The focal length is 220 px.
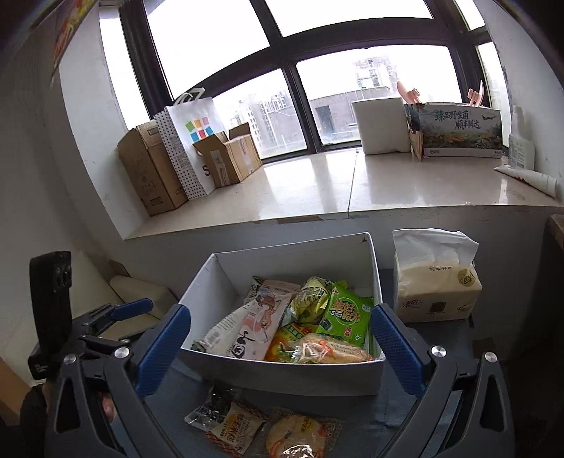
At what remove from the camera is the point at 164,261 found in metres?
0.718

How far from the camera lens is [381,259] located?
389 mm

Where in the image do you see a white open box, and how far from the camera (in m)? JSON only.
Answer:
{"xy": [293, 261], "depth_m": 0.370}

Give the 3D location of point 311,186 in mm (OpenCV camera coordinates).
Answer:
(82, -140, 517)

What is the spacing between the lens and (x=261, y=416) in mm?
228

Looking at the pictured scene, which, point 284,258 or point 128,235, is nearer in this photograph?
point 284,258

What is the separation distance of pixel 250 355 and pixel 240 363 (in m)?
0.102

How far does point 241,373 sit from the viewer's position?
0.746 feet

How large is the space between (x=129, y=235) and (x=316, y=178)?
0.797 m

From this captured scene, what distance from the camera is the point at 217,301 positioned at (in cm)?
39.7

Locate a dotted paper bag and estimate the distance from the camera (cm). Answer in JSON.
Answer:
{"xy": [190, 141], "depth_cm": 73.2}

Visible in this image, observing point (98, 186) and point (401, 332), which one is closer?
point (401, 332)

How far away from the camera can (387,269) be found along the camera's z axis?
392 mm

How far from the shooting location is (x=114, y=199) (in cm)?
74.1

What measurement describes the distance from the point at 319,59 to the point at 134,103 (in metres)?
0.950

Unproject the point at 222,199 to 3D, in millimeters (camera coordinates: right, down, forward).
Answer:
(-180, -142, 672)

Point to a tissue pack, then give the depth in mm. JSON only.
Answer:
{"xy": [433, 282], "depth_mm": 237}

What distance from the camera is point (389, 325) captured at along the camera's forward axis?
86 mm

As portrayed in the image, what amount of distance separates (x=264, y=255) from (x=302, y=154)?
25.41 inches
